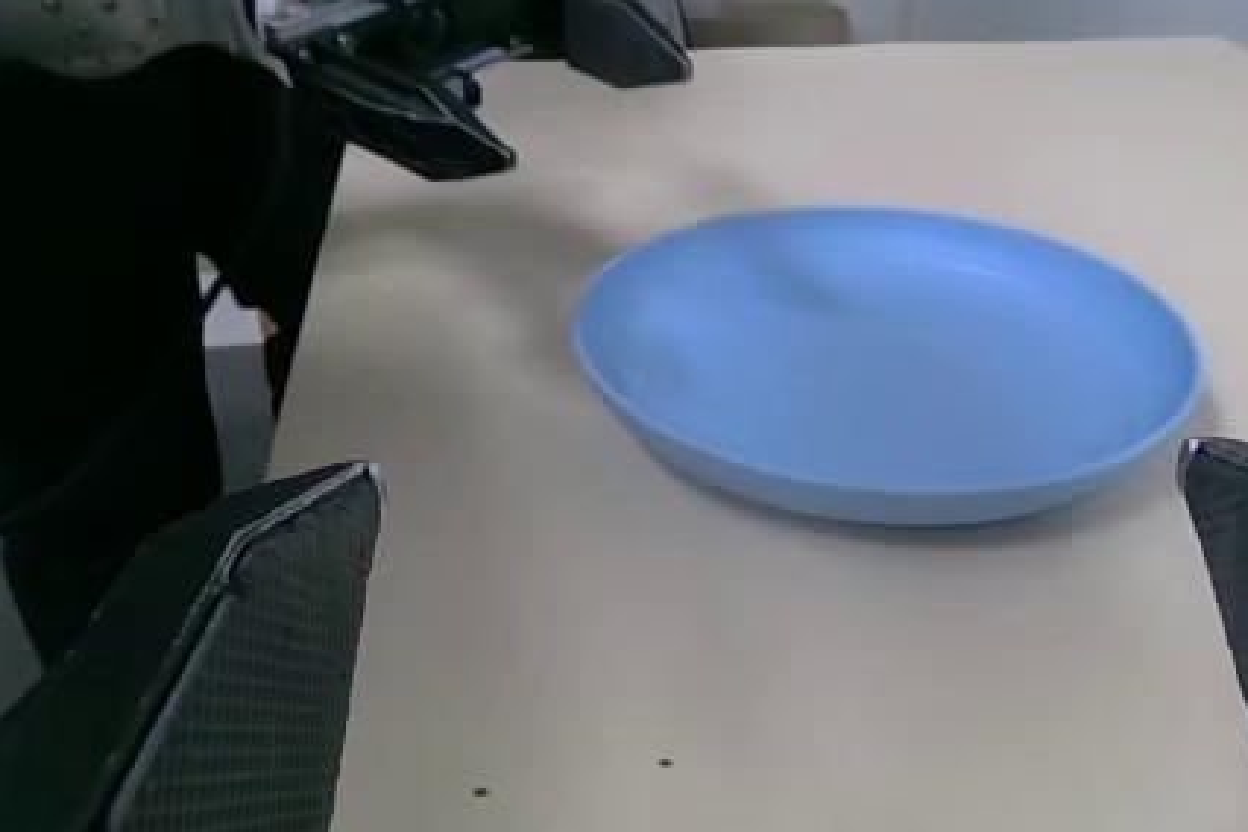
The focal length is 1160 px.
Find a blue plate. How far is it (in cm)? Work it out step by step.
Location: (851, 364)
Edge pixels: (584, 366), (1199, 366)
Apparent size = 1199 − 584 = 615 px
True size ≈ 17.8 cm
Distance = focal length × true size ÷ apparent size = 1160 × 17.8 ÷ 615 = 33.6 cm
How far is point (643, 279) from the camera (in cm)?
39.7
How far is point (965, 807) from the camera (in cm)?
22.1
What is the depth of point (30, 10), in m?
0.36
